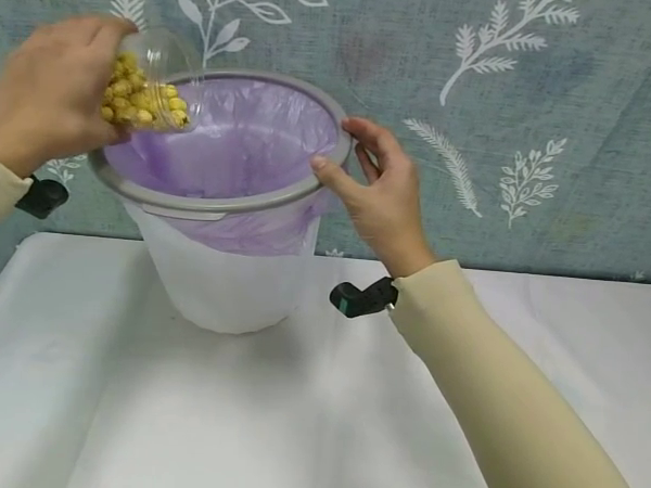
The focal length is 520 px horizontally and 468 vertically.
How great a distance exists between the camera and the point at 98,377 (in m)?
0.638

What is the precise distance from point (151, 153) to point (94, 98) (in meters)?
0.206

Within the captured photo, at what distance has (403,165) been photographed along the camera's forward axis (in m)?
0.466

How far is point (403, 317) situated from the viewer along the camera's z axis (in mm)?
432

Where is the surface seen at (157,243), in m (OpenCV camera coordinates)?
(-0.171, -0.001, 0.526)

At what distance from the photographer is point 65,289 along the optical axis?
72.5cm

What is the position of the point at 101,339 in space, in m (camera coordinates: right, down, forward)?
(-0.290, 0.138, 0.671)

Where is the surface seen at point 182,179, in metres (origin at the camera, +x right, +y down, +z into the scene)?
(-0.171, -0.086, 0.613)

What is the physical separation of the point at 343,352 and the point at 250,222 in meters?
0.296

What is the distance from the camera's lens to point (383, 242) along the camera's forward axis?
1.468 feet

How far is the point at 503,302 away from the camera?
76.8cm

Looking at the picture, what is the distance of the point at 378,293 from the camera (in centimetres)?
45.5

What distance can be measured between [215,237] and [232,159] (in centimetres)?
17.6

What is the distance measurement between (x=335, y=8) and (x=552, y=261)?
0.504 m

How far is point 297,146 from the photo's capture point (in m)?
0.584

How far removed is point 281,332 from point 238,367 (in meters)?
0.076

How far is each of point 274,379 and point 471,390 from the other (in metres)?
0.339

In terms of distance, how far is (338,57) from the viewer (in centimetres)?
59.9
